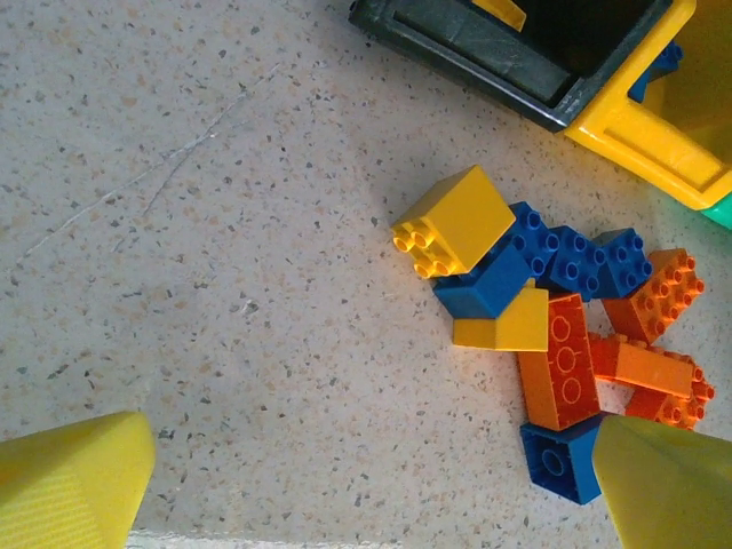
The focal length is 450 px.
The gripper should point straight at the yellow bin at (x=671, y=140). How far must it move in each in-plane direction? Answer: Right: 158 mm; up: 30 mm
how far is the hand from the blue brick at (x=478, y=294) at the finger tips Answer: 112 mm
Measure how far the yellow lego at (x=461, y=216) is from the gripper's fingertips. Answer: 120 mm
